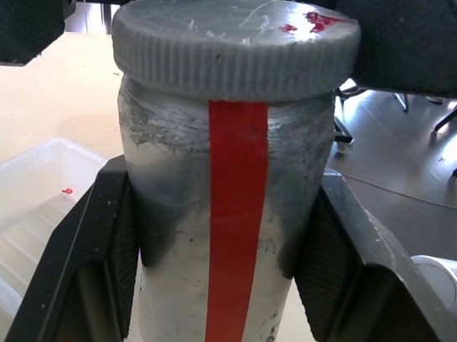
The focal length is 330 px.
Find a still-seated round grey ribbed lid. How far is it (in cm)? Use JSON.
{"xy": [229, 47], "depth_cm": 5.1}
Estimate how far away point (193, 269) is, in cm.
7.1
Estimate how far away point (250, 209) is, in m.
0.062
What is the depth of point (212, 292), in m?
0.073
